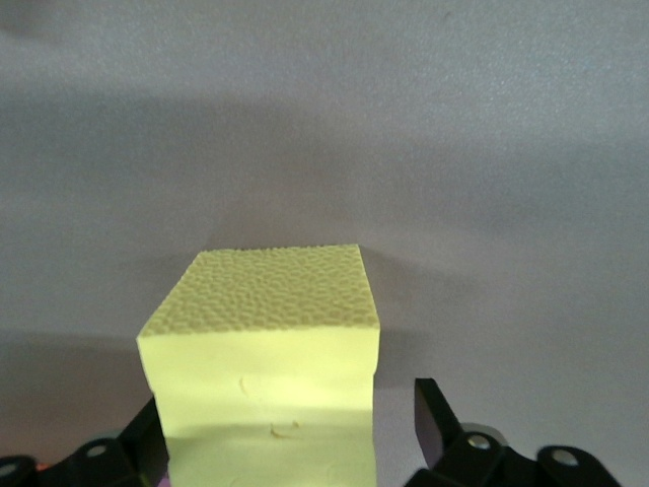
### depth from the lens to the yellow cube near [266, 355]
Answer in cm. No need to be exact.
The yellow cube near [266, 355] sits about 10 centimetres away.

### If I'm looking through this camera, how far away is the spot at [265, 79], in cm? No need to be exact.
Approximately 13 centimetres.

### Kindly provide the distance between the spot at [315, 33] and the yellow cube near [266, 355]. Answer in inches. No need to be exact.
I get 4 inches.

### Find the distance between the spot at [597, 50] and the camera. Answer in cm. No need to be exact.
Looks like 13 centimetres.

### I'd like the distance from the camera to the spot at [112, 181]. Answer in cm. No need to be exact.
Maybe 14 centimetres.

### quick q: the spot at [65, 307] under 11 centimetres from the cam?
no

